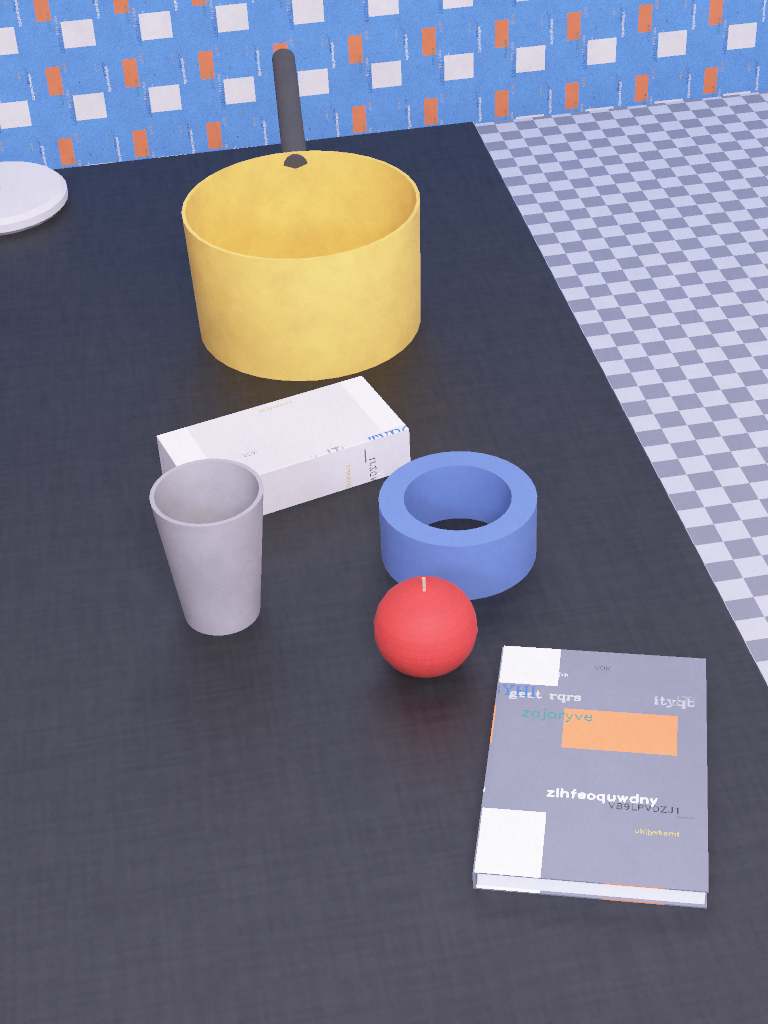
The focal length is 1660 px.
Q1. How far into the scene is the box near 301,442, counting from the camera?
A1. 1.25 metres

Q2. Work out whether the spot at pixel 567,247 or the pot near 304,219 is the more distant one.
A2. The spot at pixel 567,247

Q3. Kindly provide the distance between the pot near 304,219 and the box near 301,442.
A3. 0.34 metres

